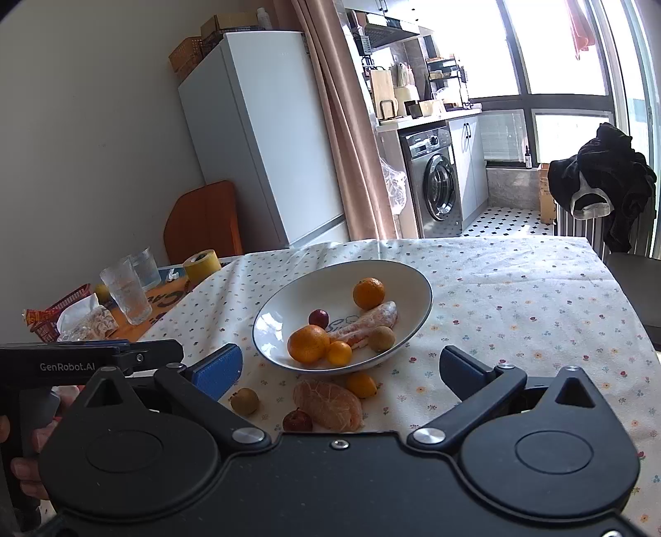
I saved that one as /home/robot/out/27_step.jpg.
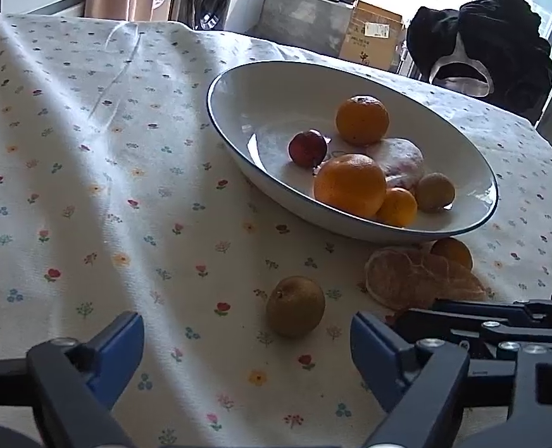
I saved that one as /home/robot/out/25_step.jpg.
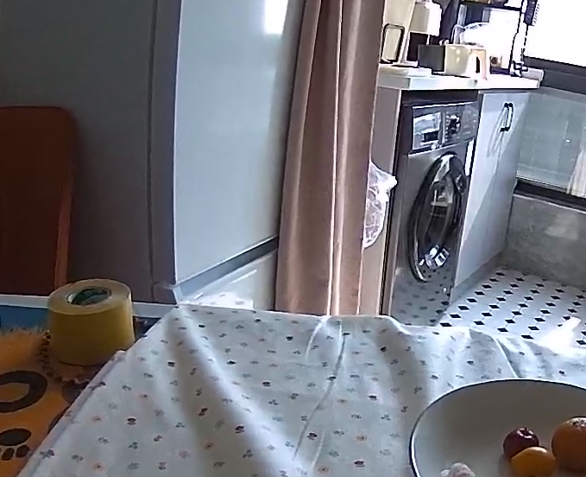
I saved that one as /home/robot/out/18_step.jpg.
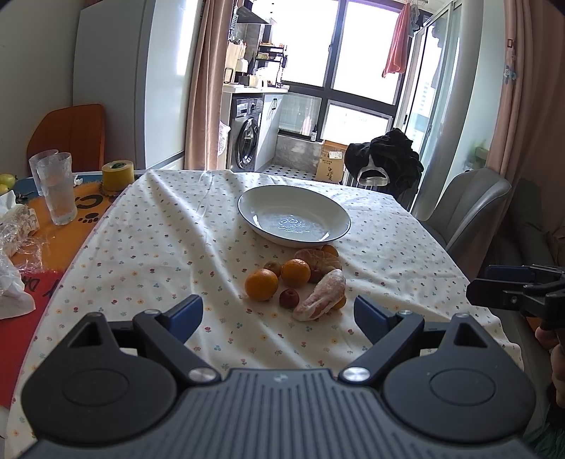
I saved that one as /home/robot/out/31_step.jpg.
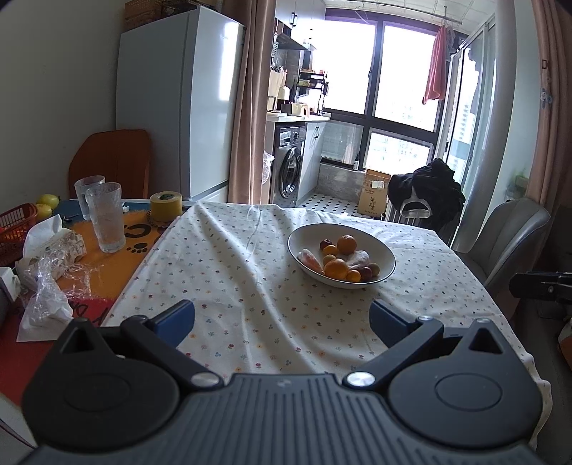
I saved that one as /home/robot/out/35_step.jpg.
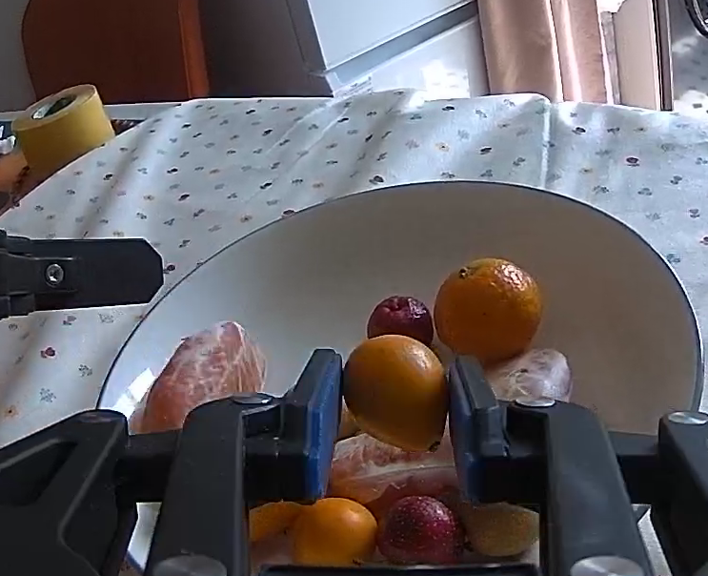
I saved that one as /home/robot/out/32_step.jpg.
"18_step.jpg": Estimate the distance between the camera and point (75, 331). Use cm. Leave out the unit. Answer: 54.1
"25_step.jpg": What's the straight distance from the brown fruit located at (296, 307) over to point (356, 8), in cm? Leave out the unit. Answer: 243.8
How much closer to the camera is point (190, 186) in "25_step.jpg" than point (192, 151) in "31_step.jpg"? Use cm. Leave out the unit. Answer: 102.7
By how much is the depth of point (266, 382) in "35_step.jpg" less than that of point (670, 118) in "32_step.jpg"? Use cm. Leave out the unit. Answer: 31.9
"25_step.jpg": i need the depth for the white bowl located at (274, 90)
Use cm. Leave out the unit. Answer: 35.2
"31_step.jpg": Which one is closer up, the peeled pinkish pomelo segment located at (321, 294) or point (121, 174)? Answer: peeled pinkish pomelo segment located at (321, 294)
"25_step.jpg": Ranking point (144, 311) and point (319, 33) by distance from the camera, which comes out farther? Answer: point (319, 33)
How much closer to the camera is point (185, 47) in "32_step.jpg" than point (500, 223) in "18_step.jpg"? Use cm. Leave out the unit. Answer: 179.2
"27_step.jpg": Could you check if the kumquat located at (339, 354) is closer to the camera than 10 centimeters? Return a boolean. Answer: False
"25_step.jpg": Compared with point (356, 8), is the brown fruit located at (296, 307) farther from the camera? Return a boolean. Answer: False
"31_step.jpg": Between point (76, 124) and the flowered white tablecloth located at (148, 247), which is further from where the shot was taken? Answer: point (76, 124)
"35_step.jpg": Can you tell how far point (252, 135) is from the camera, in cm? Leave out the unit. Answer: 136.0
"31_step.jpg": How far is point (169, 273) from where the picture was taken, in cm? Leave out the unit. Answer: 33.8
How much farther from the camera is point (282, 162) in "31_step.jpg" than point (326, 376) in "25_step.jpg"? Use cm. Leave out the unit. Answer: 286.1
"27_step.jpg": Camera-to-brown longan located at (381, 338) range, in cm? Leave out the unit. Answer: 29.3
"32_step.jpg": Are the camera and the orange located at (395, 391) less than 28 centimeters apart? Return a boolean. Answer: True
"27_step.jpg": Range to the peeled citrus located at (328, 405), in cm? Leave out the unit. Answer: 24.8
